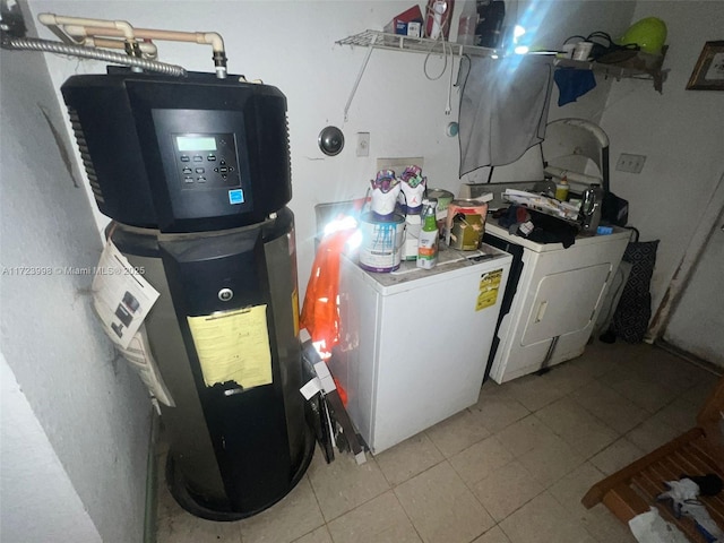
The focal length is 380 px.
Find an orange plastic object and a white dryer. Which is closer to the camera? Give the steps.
Orange plastic object: at (325, 293), depth: about 155.8 cm
White dryer: at (550, 299), depth: about 178.4 cm
Compare the depths: 155.8 < 178.4
Answer: orange plastic object
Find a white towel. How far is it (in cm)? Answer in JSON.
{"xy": [502, 108], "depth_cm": 187.2}
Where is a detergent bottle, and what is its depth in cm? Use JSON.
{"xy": [428, 236], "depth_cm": 136.3}
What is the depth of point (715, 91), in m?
1.976
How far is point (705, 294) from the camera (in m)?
2.179
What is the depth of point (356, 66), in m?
1.574
